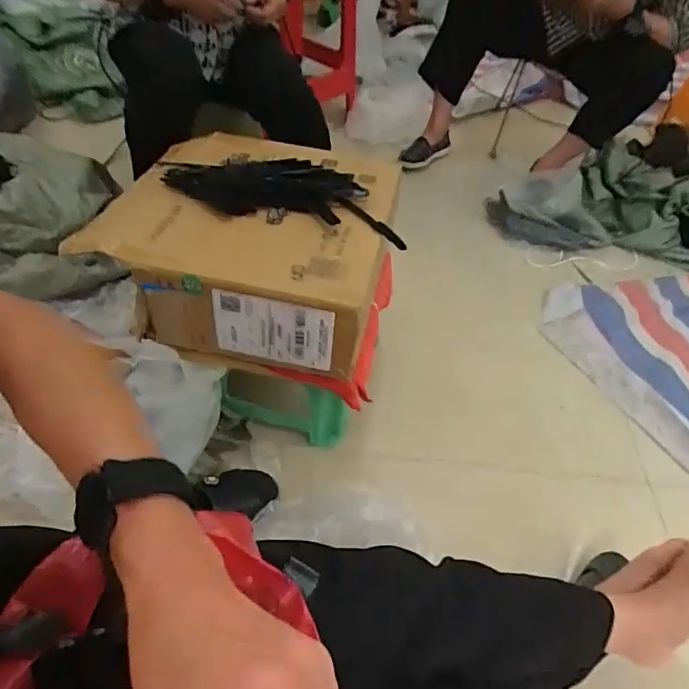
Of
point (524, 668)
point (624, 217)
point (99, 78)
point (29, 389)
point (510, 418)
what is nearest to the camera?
point (29, 389)

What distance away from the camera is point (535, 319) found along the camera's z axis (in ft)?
3.794

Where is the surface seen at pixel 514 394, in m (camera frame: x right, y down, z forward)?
(0.364, 0.108, 1.118)

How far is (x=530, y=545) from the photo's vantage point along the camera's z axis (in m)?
0.846

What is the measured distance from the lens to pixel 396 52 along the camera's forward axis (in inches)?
80.87

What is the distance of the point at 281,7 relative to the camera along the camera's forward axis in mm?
1051

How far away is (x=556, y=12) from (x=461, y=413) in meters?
1.027

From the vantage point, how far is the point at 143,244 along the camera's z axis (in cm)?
76.7

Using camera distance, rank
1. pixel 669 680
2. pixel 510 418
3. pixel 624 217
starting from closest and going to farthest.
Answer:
pixel 669 680 → pixel 510 418 → pixel 624 217

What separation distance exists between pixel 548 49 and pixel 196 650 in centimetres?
167.1

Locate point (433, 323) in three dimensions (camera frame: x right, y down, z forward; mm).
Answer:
(195, -45, 1142)

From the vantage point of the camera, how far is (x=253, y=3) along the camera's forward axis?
3.471 feet

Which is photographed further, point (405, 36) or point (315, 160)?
point (405, 36)

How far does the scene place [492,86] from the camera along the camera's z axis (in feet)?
6.421

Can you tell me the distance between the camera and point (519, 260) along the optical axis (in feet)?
4.115

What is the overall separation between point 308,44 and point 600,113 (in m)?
0.868

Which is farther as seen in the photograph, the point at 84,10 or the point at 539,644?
the point at 84,10

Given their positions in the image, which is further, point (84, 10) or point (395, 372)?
point (84, 10)

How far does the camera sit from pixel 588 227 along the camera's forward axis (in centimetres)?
137.4

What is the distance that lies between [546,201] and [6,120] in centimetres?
140.8

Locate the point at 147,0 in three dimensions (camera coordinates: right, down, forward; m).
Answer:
(-0.359, -0.627, 0.952)

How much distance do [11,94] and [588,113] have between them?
4.955ft

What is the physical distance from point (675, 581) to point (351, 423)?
0.642m
